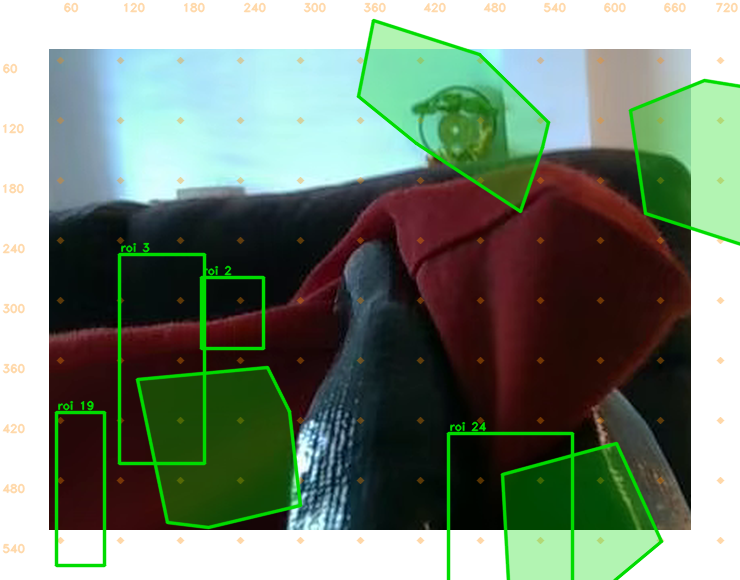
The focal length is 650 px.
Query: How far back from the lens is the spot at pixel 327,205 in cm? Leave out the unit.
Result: 73.1
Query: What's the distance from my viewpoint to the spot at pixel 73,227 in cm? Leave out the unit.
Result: 85.2
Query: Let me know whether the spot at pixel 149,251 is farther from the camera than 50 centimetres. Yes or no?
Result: Yes
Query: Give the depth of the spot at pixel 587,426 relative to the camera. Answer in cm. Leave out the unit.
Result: 6.5
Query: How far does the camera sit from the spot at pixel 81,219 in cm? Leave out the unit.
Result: 86.3
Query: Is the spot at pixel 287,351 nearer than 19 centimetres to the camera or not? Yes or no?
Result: Yes
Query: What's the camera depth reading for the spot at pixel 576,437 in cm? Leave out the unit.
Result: 6.5
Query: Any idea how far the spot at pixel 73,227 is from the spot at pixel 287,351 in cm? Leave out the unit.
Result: 85.6
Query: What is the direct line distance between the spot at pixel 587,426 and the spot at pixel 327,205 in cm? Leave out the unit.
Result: 67.8
